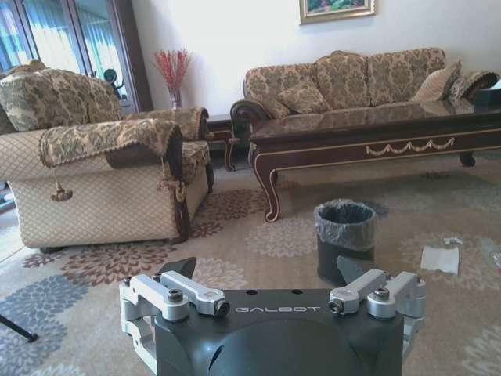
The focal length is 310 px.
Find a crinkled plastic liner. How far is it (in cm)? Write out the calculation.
Position in the image: (352, 230)
Endpoints: (315, 222), (374, 227)
Apparent span = √((374 - 315)² + (227 - 222)²) = 59 px
Real span ≈ 20.6 cm
Depth = focal length · real span / apparent span = 310 · 20.6 / 59 = 108.2 cm
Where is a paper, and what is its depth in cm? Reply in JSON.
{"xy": [437, 258], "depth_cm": 125.0}
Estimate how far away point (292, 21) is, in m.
3.30
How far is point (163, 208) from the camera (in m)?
1.56
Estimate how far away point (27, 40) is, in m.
3.10
